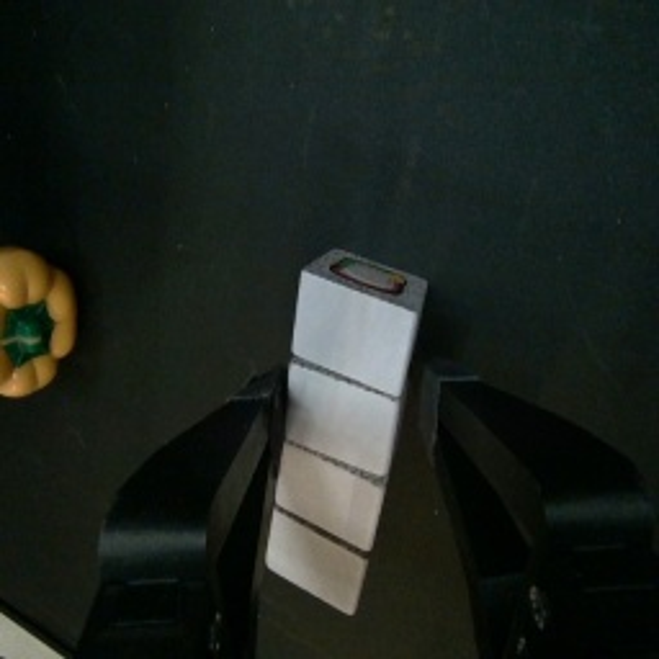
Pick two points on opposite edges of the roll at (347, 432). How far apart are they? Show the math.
Real span ≈ 3.4 cm
Edges: (288, 421), (394, 441)
Apparent span = √((394 - 288)² + (441 - 421)²) = 108 px
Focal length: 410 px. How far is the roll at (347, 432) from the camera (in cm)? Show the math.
Distance = focal length × real span / apparent span = 410 × 3.4 / 108 = 12.9 cm
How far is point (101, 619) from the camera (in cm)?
6.7
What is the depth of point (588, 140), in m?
0.122
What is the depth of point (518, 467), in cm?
7.8
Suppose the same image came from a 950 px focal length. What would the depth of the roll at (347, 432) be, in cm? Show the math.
Distance = focal length × real span / apparent span = 950 × 3.4 / 108 = 29.9 cm
